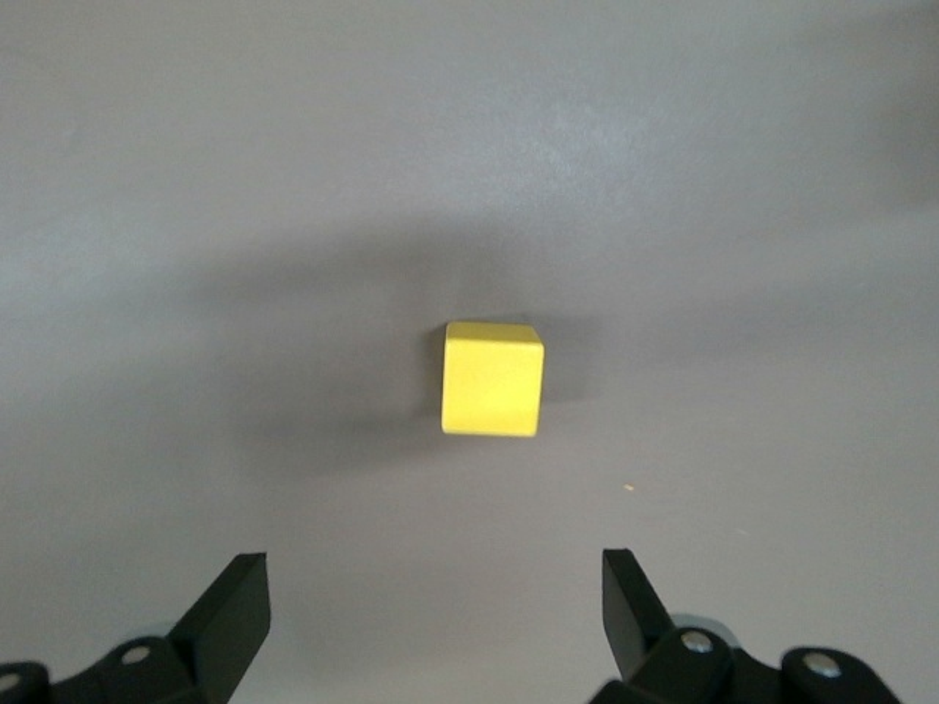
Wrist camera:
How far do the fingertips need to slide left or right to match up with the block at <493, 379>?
Right 2.2 cm
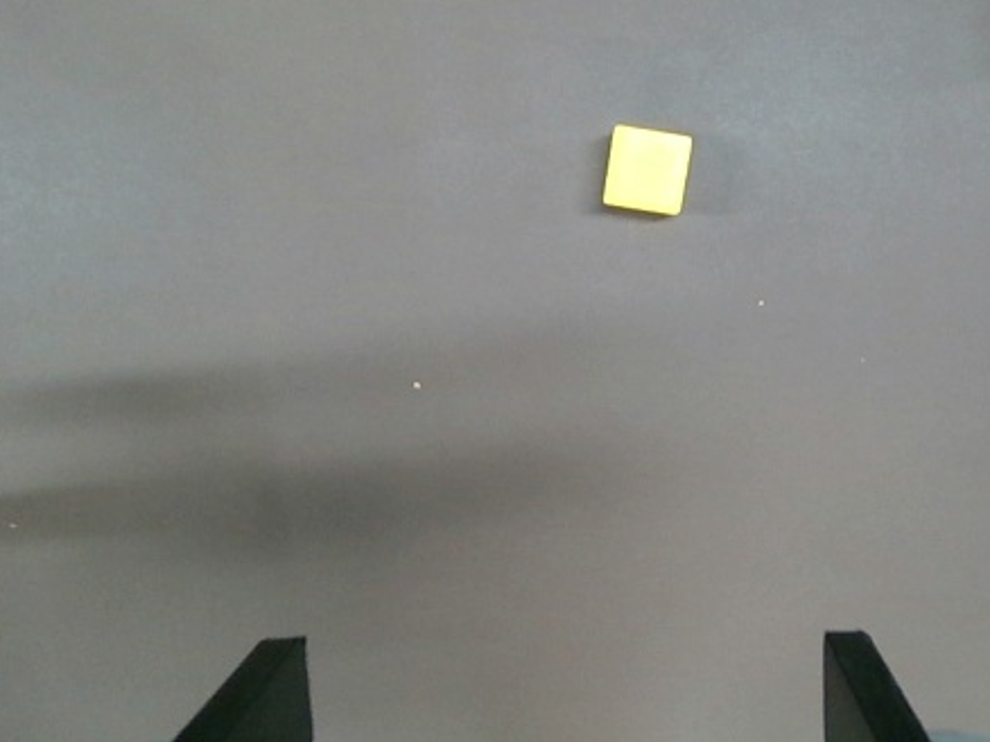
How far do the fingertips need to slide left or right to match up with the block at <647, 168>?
Right 2.8 cm
